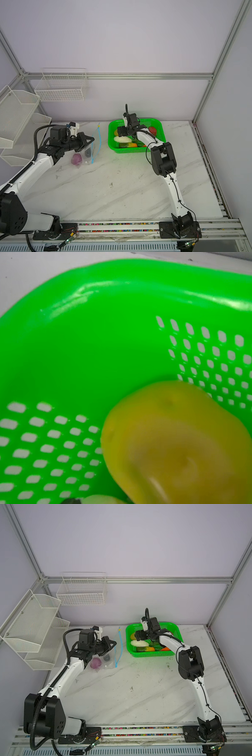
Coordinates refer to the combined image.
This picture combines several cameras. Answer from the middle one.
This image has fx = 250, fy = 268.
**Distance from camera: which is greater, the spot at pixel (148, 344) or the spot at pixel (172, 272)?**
The spot at pixel (148, 344) is more distant.

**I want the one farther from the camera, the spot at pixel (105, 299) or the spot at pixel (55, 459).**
The spot at pixel (55, 459) lies farther out.

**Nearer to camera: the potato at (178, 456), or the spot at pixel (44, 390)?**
That would be the potato at (178, 456).

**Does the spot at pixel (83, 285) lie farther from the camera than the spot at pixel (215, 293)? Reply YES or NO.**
YES

